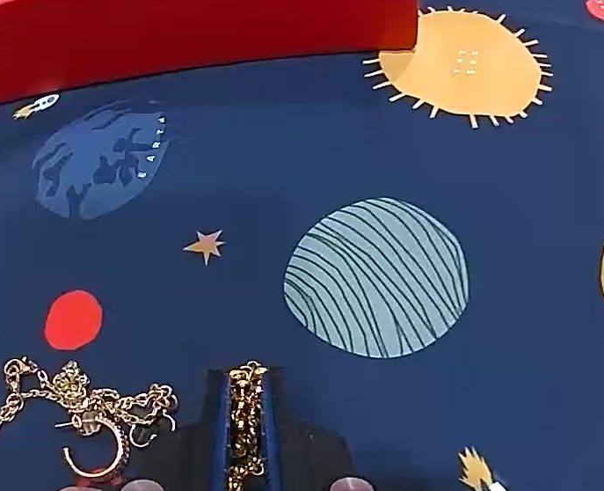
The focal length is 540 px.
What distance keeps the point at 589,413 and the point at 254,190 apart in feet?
0.377

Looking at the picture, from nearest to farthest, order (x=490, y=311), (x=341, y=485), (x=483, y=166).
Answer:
(x=341, y=485) < (x=490, y=311) < (x=483, y=166)

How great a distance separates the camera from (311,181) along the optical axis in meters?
0.166

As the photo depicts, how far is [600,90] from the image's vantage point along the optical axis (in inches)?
6.92

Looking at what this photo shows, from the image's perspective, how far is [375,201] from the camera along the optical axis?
159 millimetres

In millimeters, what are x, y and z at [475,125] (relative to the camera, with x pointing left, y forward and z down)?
(-58, 171, -39)

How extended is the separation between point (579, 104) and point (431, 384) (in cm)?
11.7

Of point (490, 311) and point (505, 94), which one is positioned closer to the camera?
point (490, 311)

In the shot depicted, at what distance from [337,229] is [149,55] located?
10.5 centimetres

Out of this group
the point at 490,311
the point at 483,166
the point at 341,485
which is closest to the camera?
the point at 341,485

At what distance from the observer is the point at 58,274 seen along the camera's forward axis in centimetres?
15.8

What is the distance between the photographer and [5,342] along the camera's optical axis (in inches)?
5.78

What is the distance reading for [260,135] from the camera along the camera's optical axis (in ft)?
0.585

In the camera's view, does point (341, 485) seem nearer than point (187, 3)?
Yes

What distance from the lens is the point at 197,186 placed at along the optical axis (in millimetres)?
169

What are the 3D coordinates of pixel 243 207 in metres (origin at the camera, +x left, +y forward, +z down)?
(0.017, 0.164, -0.012)

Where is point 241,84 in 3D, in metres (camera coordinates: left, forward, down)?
(0.022, 0.194, -0.059)

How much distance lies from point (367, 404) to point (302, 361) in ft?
0.066

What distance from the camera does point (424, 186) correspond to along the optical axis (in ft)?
0.525

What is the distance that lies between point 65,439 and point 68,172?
0.093 metres

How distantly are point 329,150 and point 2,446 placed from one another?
5.26 inches

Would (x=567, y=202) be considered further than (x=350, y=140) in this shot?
No

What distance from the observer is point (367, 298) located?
5.61 inches
